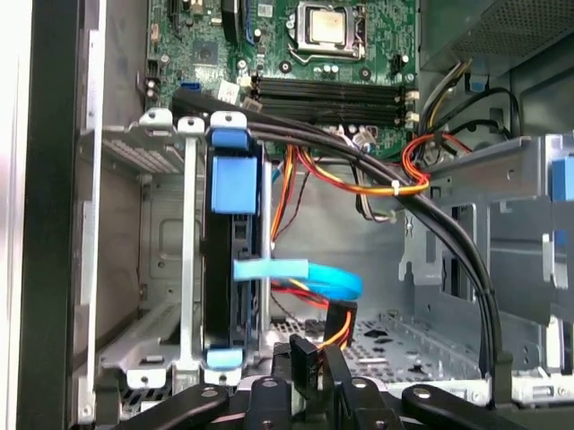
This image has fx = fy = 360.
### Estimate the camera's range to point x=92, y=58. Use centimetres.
15.6 cm

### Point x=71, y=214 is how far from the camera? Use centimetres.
14.7 cm

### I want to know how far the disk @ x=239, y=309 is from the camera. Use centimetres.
17.6 cm

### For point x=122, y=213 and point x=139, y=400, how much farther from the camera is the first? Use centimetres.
10.8 cm

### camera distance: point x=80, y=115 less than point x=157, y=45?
Yes

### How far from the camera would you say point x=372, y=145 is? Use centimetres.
32.7 cm

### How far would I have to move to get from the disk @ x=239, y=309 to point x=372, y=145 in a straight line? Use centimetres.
21.4 cm

